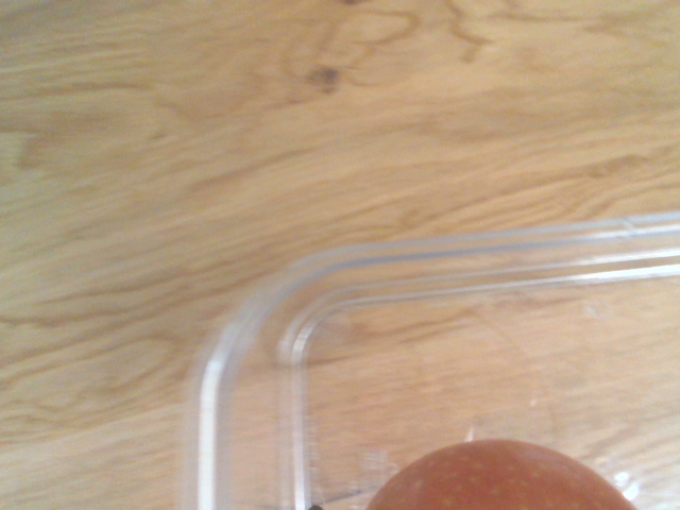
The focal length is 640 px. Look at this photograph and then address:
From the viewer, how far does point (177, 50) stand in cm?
28.0

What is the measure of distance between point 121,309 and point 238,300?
0.048 m

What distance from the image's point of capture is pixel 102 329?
26.9 cm

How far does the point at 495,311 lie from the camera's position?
10.64 inches

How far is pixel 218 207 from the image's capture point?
273mm

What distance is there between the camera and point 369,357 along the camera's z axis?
269 millimetres

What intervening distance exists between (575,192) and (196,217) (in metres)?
0.160

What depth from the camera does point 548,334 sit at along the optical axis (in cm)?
26.8

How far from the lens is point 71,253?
276 mm

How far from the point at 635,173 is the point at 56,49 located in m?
0.253

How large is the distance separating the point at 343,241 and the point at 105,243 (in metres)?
0.100

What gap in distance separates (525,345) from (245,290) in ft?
0.389

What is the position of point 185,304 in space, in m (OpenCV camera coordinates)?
(-0.065, 0.023, 0.270)

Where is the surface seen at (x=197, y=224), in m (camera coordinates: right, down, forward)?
(-0.061, -0.010, 0.273)

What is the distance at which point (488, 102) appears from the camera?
0.899ft

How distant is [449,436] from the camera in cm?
26.4

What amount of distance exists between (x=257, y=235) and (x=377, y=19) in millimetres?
106

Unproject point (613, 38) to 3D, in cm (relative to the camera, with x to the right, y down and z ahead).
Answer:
(11.6, -9.0, 27.8)
